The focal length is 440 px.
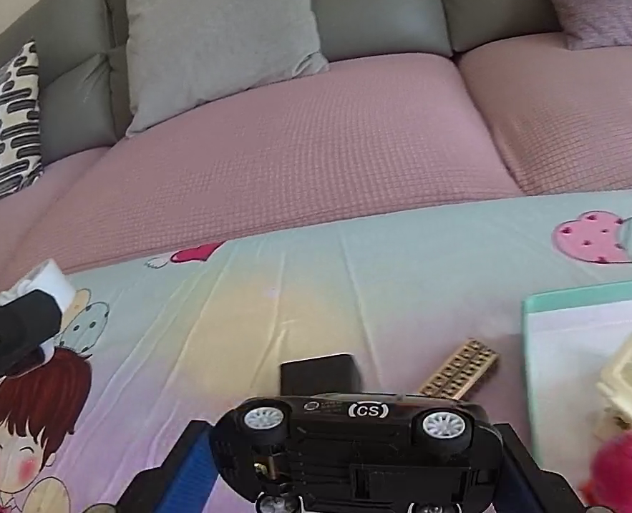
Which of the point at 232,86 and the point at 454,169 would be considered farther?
the point at 232,86

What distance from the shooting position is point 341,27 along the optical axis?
0.772 meters

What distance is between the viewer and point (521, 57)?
0.602 metres

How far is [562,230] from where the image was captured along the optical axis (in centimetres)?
28.0

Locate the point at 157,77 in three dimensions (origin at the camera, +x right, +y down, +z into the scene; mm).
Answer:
(-301, -344, 751)

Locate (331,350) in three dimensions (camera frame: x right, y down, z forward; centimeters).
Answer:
(0.9, 5.7, 26.3)

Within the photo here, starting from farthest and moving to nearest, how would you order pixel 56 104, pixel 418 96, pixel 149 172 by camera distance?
pixel 56 104, pixel 149 172, pixel 418 96

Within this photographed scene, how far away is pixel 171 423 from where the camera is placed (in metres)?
0.256

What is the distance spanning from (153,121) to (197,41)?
173 millimetres

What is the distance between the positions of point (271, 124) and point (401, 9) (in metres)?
0.420

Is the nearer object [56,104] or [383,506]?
[383,506]

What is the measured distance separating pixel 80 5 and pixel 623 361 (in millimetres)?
1313

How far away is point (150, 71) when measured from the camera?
75.2cm

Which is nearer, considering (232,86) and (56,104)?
(232,86)

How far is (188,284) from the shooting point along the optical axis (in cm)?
36.1

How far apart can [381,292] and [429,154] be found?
8.23 inches

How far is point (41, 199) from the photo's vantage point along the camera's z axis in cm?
80.3

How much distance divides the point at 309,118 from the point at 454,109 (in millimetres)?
187

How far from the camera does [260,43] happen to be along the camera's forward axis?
2.343 feet

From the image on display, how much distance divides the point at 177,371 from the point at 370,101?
0.438m

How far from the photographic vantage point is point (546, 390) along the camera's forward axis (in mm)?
196

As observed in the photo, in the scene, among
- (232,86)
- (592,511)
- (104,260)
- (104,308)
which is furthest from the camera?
(232,86)

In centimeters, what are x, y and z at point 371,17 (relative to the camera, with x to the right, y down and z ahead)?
(10.0, -47.0, 76.6)
